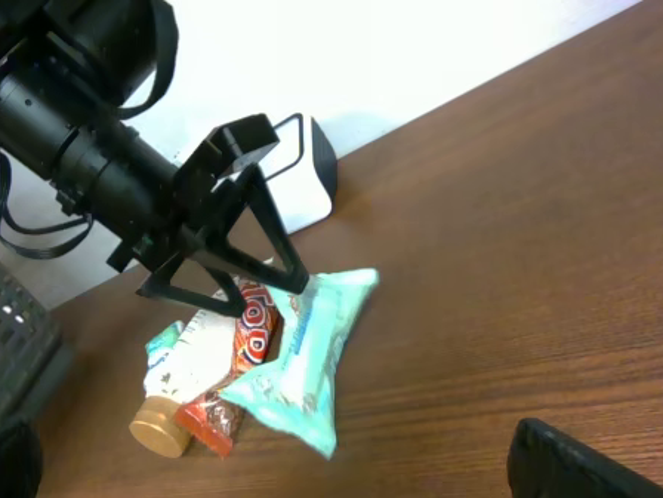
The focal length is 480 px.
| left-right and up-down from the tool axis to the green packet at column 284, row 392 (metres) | right by 0.007; down by 0.129 |
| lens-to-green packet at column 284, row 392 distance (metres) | 0.306 |
